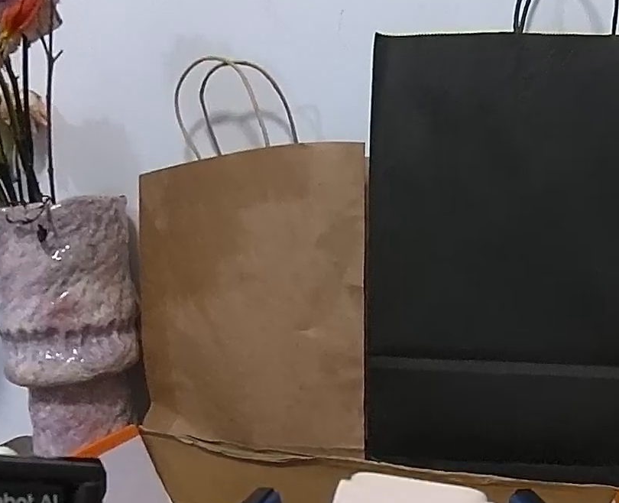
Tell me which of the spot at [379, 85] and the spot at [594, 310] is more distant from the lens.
spot at [379, 85]

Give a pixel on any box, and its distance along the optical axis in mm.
[212, 472], 364 millimeters

